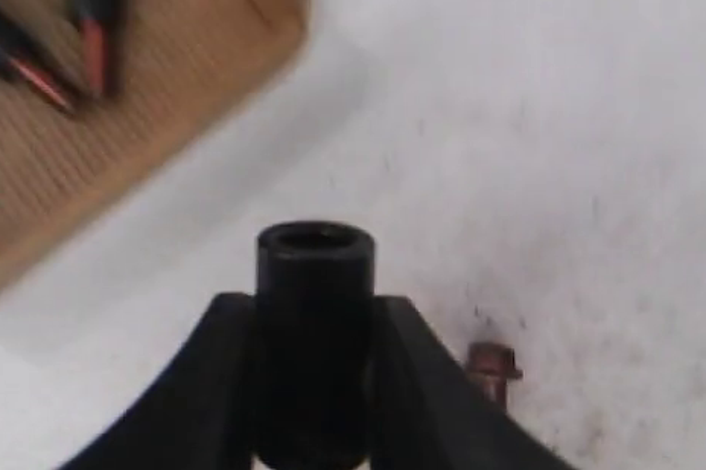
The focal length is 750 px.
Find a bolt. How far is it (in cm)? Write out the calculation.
Position in the image: (490, 370)
Endpoints: (468, 359), (512, 381)
Apparent size = √((512 − 468)² + (381 − 359)²) = 49 px
Real size ≈ 1.3 cm
Depth = focal length × real size / apparent size = 750 × 1.3 / 49 = 19.9 cm
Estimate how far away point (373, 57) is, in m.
0.219
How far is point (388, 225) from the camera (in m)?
0.221
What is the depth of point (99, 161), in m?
0.217
